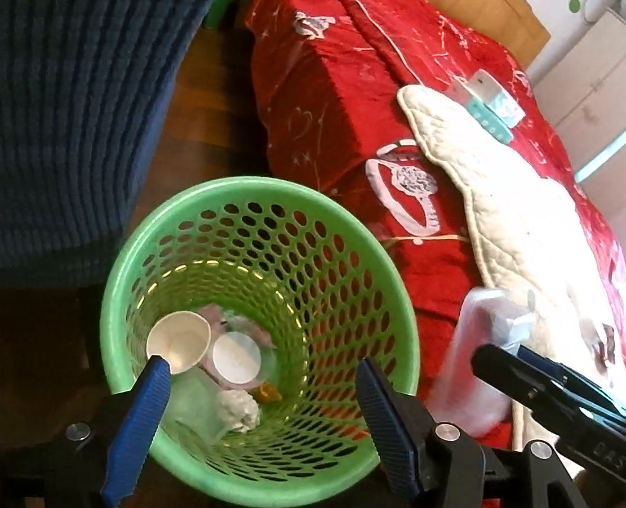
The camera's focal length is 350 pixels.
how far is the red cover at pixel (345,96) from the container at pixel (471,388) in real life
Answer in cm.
49.6
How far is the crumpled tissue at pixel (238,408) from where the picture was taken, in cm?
38.2
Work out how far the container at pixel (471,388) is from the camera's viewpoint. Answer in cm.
18.2
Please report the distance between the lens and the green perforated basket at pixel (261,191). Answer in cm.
30.2
